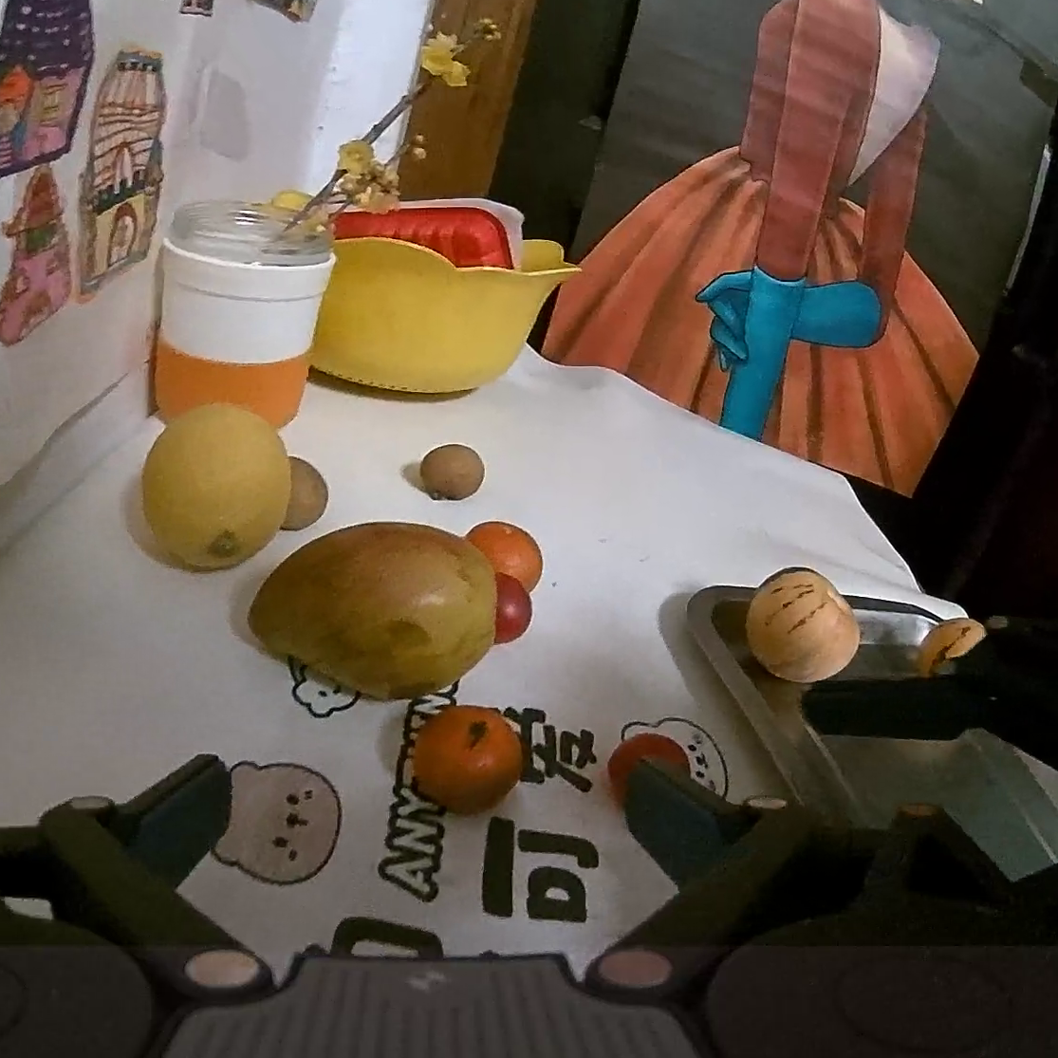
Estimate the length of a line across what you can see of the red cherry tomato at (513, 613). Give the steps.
Actual span ≈ 2.2 cm
Endpoints: (513, 578), (513, 640)
Span in pixels = 640 - 578 = 62 px
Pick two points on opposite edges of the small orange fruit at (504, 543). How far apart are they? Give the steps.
Actual span ≈ 3.1 cm
Endpoints: (483, 522), (539, 579)
Span in pixels = √((539 - 483)² + (579 - 522)²) = 80 px
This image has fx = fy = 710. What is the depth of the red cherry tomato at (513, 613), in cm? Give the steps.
Distance from the camera = focal length · actual span / span in pixels = 710 · 2.2 / 62 = 25.2 cm
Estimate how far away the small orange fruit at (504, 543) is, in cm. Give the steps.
Distance from the camera = focal length · actual span / span in pixels = 710 · 3.1 / 80 = 27.5 cm
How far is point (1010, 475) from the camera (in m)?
0.773
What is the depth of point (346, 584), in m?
0.193
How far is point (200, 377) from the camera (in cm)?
30.7
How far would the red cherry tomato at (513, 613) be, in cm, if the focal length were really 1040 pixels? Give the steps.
Distance from the camera = focal length · actual span / span in pixels = 1040 · 2.2 / 62 = 36.9 cm
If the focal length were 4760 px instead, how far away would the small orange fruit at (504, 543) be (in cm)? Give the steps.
Distance from the camera = focal length · actual span / span in pixels = 4760 · 3.1 / 80 = 184.4 cm
